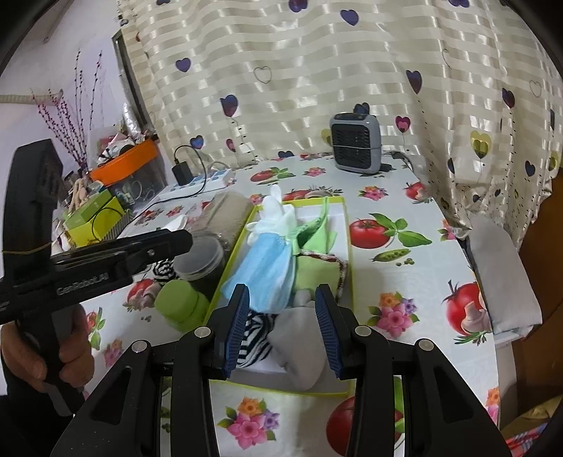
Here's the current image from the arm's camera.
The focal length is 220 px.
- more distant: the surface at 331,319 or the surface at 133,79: the surface at 133,79
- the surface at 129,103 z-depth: 56.4 centimetres
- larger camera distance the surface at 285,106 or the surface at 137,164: the surface at 137,164
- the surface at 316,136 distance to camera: 56.1 centimetres
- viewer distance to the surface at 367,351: 6.5 centimetres
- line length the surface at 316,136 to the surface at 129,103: 72.5 centimetres
